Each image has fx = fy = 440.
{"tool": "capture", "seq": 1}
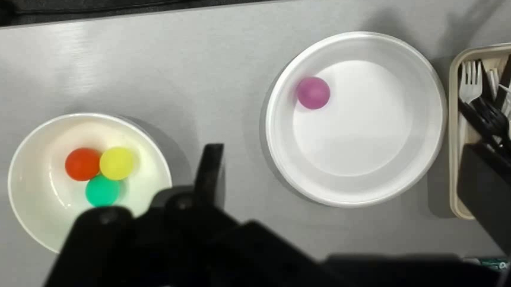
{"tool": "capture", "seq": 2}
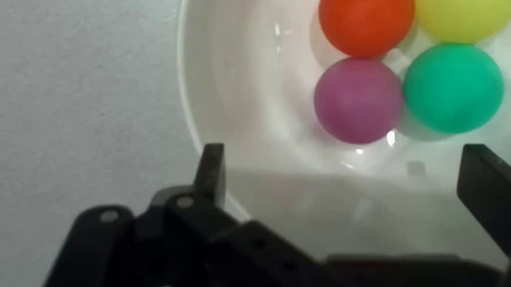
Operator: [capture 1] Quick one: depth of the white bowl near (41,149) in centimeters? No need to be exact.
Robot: 50 centimetres.
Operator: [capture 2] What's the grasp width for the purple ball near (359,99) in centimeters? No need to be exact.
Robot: Roughly 4 centimetres.
